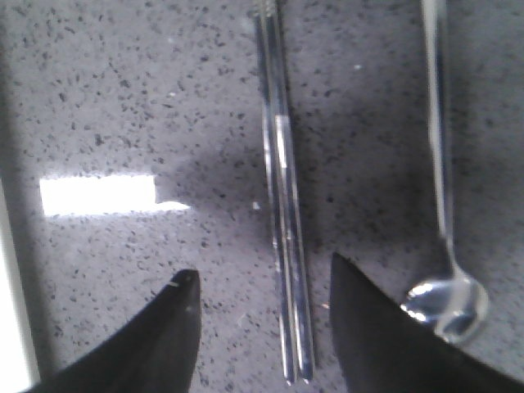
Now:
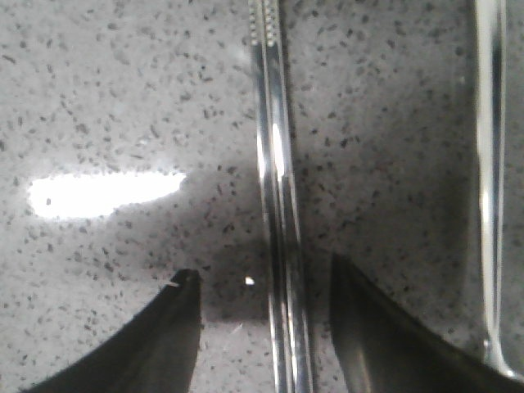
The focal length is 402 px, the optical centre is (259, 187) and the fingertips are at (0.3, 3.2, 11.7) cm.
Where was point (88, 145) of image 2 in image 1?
[129, 96]
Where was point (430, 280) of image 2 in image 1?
[398, 204]
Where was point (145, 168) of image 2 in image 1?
[173, 114]
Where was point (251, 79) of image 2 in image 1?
[255, 43]
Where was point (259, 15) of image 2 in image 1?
out of view
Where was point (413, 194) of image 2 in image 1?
[381, 134]
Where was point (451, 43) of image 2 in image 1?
[406, 15]
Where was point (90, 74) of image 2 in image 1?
[131, 41]
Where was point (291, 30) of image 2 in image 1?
[284, 6]
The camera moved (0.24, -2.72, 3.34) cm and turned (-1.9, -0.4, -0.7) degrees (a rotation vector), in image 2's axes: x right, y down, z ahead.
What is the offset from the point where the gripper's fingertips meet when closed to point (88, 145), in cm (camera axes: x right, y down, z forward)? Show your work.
Same point in image 1: (129, 96)
Lens distortion: small
Without the rotation = (129, 96) rotated by (1.9, 0.4, 0.7) degrees = (132, 81)
Parallax in y = 81 − 145 = -64 px
Pixels from centre = 81 − 187 = -106 px
Depth = (focal length × move down − pixels from centre × move ahead) / parallax = (402 × (-2.72) − (-106) × 3.34) / (-64) = (-1093.44 − (-354.04)) / (-64) = -739.4 / (-64) = 11.6 cm
Right of the camera = (x − centre x) × depth / focal length = (88 − 259) × 11.6 / 402 = -4.9 cm
Down from the camera = (y − centre y) × depth / focal length = (145 − 187) × 11.6 / 402 = -1.2 cm
Offset = (right, down, depth) − fingertips = (-4.9, -1.2, 11.6) − (0.3, 3.2, 11.7) = (-5.2, -4.4, -0.1) cm
Between the fingers? no
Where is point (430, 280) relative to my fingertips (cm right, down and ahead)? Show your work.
Same point in image 1: (398, 204)
Lens distortion: small
Without the rotation = (398, 204) rotated by (1.9, 0.4, 0.7) degrees = (401, 192)
Parallax in y = 192 − 280 = -88 px
Pixels from centre = 192 − 187 = 5 px
Depth = (focal length × move down − pixels from centre × move ahead) / parallax = (402 × (-2.72) − 5 × 3.34) / (-88) = (-1093.44 − 16.7) / (-88) = -1110.14 / (-88) = 12.6 cm
Right of the camera = (x − centre x) × depth / focal length = (430 − 259) × 12.6 / 402 = 5.4 cm
Down from the camera = (y − centre y) × depth / focal length = (280 − 187) × 12.6 / 402 = 2.9 cm
Offset = (right, down, depth) − fingertips = (5.4, 2.9, 12.6) − (0.3, 3.2, 11.7) = (5.1, -0.3, 0.9) cm
Between the fingers? maybe
